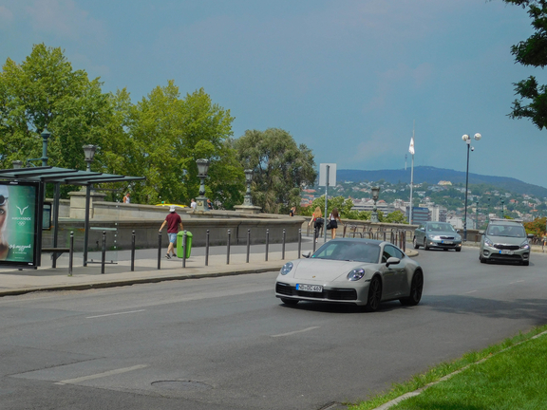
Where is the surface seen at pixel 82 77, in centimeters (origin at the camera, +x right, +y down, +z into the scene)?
(-1752, -1169, 7140)

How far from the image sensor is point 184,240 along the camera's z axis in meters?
22.8

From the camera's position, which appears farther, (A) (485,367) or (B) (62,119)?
(B) (62,119)

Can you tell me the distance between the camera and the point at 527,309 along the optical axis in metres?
15.3

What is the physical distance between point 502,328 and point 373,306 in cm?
249

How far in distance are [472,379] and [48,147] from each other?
6228 centimetres

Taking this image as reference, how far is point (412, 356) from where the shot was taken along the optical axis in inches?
372

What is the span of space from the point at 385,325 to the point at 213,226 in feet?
67.6

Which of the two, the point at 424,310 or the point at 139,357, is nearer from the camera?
the point at 139,357

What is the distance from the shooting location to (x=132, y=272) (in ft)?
63.2

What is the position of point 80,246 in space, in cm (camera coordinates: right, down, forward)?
(-528, 113, 2131)

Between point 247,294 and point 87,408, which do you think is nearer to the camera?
point 87,408

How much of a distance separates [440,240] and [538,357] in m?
31.2

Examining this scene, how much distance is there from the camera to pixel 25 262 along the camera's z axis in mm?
17447

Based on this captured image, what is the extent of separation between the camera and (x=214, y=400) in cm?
662

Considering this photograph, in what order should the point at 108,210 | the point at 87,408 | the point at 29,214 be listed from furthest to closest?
the point at 108,210 > the point at 29,214 > the point at 87,408

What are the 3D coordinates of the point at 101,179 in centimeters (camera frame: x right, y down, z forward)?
(-437, -64, 1979)

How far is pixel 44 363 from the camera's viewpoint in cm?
793

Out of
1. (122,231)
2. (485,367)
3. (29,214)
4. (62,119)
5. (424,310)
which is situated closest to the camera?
(485,367)

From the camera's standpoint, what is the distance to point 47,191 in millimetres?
70803

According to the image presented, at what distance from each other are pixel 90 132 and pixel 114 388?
2482 inches

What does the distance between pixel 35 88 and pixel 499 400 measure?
67.3 meters

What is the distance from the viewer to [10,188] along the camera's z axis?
17.4 meters
